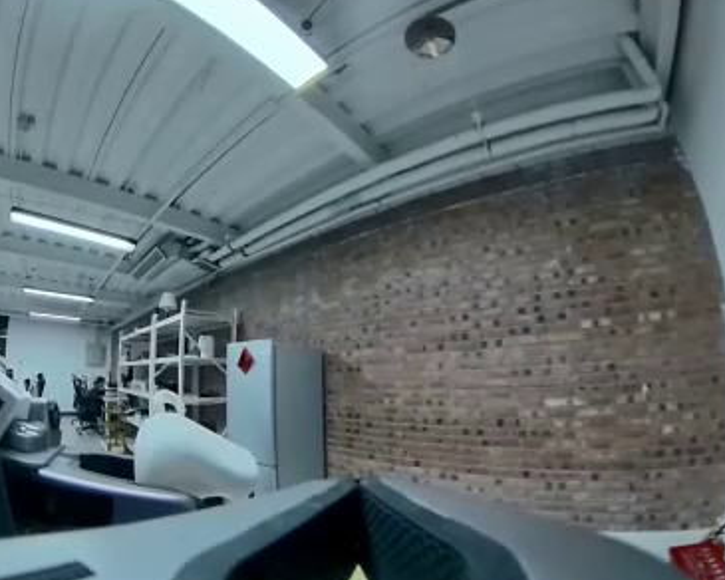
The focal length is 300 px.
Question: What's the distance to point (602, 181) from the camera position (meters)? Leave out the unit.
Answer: 1.402

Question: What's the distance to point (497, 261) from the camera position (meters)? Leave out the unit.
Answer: 1.669

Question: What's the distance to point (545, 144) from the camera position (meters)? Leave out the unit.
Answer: 1.446

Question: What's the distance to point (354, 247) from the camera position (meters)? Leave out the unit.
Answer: 2.292

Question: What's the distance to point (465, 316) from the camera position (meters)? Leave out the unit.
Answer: 1.707

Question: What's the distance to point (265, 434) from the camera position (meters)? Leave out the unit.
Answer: 1.667

